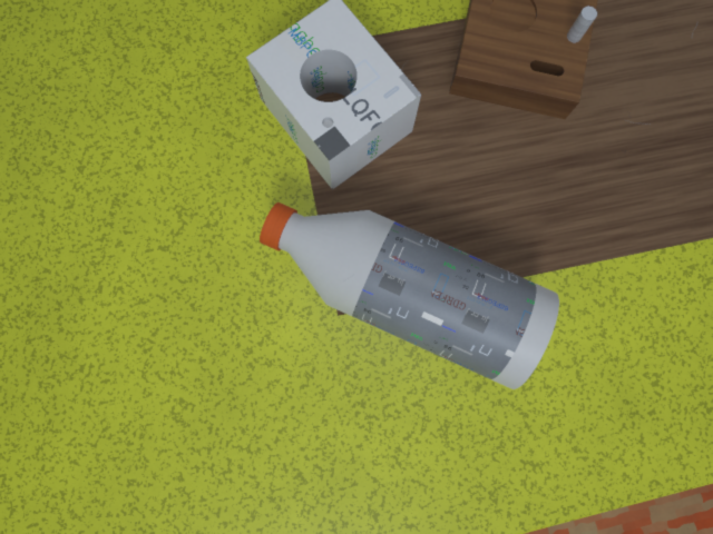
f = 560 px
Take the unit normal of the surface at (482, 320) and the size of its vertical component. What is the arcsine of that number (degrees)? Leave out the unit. 77
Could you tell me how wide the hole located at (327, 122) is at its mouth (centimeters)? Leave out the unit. 0.7
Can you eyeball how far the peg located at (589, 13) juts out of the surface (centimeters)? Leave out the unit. 2.7
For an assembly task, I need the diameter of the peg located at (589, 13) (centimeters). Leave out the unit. 1.0
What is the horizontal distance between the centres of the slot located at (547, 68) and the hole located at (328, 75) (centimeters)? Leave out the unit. 15.7
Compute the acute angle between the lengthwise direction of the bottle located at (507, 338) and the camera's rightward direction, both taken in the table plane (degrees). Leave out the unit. 24
